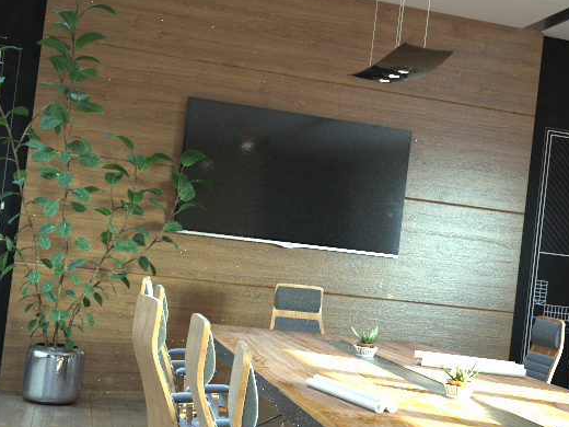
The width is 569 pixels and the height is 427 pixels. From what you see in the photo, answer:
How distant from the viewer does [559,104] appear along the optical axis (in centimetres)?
921

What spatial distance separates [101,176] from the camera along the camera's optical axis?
8.23m

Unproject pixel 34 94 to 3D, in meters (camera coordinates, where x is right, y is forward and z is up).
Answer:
(-2.06, 8.23, 0.98)

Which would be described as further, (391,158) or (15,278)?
(391,158)

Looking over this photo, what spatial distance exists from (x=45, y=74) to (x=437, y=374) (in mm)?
4520

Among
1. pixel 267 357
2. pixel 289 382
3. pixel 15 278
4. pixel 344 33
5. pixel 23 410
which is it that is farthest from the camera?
pixel 344 33

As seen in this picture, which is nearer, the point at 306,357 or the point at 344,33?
the point at 306,357

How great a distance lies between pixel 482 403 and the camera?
4296 millimetres

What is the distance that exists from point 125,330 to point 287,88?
2.50m

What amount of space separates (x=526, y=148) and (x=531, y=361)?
2941 millimetres

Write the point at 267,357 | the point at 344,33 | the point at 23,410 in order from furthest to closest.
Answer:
the point at 344,33 → the point at 23,410 → the point at 267,357

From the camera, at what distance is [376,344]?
6747mm

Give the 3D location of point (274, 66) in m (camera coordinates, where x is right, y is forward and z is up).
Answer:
(-0.09, 8.54, 1.29)

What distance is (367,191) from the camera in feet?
28.3

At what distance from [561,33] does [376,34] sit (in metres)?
1.81

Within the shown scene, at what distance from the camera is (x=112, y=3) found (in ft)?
27.1

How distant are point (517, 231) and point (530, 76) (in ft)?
4.85

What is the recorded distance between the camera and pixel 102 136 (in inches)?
324

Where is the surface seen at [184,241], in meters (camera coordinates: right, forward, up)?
(-0.85, 8.36, -0.24)

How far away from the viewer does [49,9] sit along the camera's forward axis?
26.8 ft

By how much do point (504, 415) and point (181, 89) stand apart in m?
5.10

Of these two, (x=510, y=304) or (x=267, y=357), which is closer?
(x=267, y=357)

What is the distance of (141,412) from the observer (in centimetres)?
763
